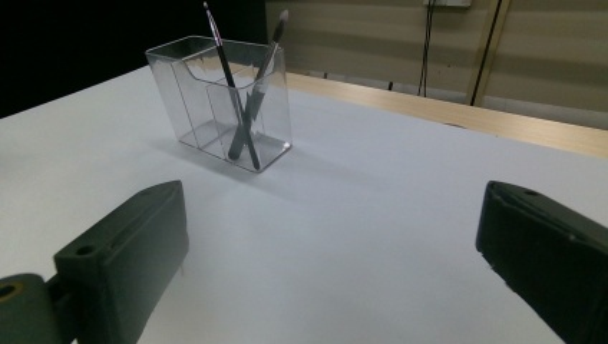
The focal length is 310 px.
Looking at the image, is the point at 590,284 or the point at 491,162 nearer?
the point at 590,284

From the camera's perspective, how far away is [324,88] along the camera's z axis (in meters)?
0.490

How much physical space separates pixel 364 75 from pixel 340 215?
4.599ft

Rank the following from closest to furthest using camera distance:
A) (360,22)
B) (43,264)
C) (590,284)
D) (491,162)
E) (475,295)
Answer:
(590,284)
(475,295)
(43,264)
(491,162)
(360,22)

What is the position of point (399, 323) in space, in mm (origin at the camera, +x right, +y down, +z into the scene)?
(54, 85, 174)

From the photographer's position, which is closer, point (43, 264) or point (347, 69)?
point (43, 264)

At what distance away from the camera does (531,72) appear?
1190mm

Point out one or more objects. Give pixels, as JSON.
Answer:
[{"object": "clear plastic holder", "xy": [218, 101]}]

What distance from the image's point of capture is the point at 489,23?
3.822ft

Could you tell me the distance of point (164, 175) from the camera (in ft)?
0.992

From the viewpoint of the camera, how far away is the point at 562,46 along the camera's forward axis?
1.101 meters

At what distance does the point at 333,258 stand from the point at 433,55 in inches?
52.98

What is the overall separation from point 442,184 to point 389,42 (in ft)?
4.221

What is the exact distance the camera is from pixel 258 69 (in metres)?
0.288

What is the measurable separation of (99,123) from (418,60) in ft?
4.250

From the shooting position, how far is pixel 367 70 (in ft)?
4.933

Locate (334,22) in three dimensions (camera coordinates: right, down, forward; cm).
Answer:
(14.6, -69.7, 145.0)

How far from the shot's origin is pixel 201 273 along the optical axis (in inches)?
8.28
